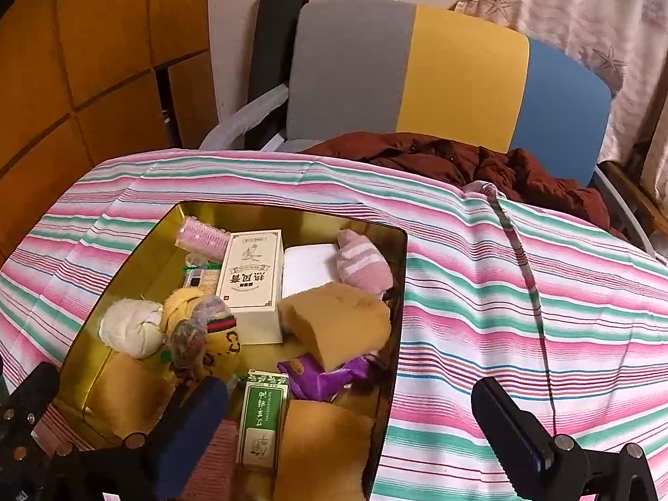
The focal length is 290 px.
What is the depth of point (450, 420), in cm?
21.4
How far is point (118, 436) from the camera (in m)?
0.153
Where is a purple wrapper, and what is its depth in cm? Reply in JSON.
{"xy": [308, 380], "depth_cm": 20.3}
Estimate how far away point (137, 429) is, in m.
0.158
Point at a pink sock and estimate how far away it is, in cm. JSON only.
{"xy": [362, 266], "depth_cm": 24.7}
